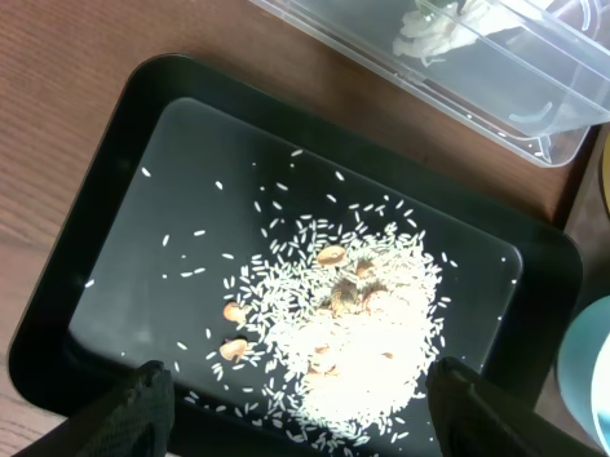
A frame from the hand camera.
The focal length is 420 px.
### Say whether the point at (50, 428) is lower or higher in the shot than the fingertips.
Lower.

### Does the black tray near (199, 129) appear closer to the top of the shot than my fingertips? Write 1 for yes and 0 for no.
1.

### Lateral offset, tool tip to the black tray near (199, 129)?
Left: 0.056 metres.

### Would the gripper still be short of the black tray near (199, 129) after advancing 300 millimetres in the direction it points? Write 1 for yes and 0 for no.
0

